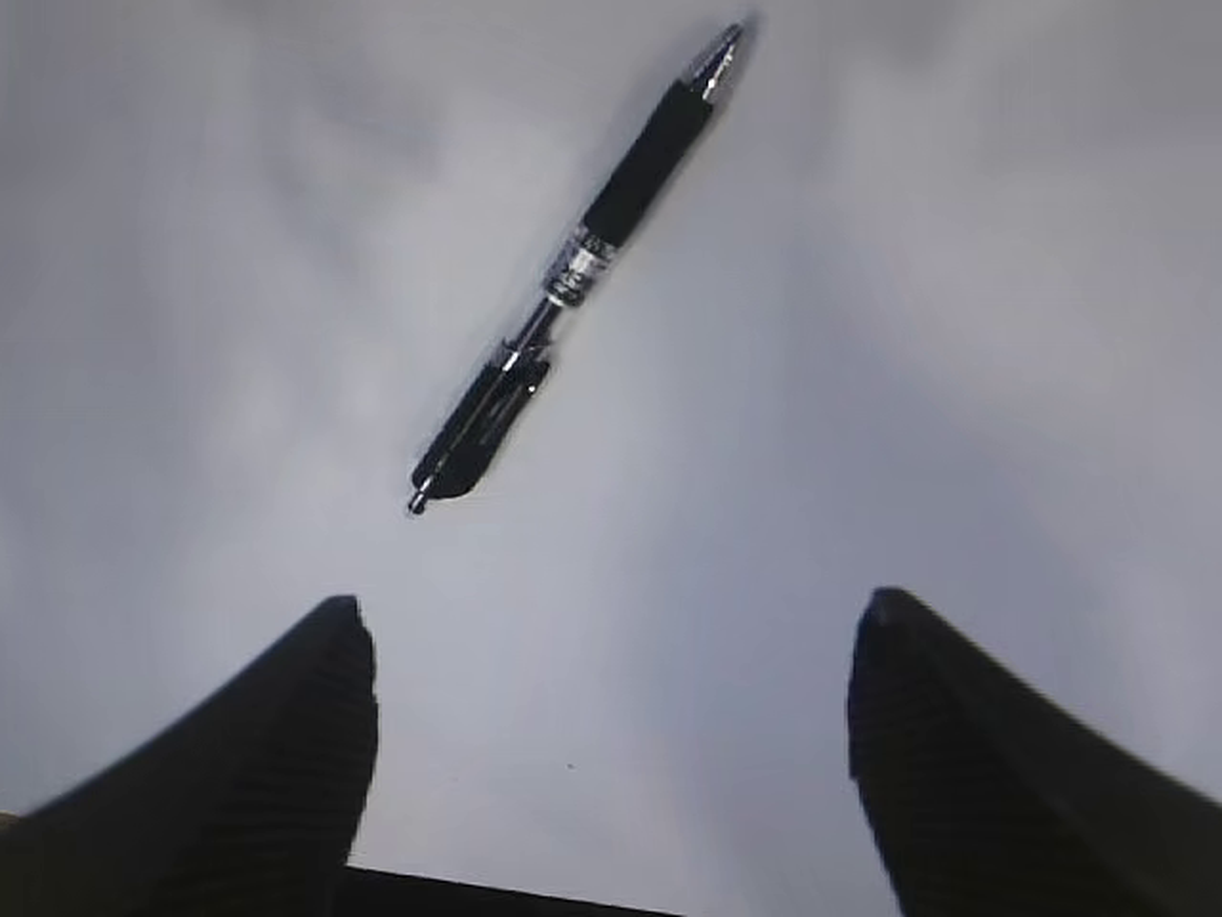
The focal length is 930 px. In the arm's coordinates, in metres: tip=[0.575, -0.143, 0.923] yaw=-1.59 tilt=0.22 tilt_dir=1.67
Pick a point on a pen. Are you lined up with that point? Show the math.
Pen: at (468, 440)
Spot straight below the gripper: (706, 312)
Offset right in the image ≈ -0.058 m
Offset up in the image ≈ -0.034 m
Image right, in the arm's axes = (cos(yaw), sin(yaw)) = (cos(-1.59), sin(-1.59)) = (-0.019, -1.000)
Image up, in the arm's axes = (-sin(yaw), cos(yaw)) = (1.000, -0.019)
Move = offset right × image right + offset up × image up = -0.058 × (-0.019, -1.000) + (-0.034) × (1.000, -0.019) = (-0.033, 0.059) m
New position = tip + move = (0.575, -0.143) + (-0.033, 0.059) = (0.542, -0.084) m
Distance to move = √((-0.033)² + 0.059²) = 0.068 m
Lined up (within 0.02 m)? 0.068 ≥ 0.02, so no
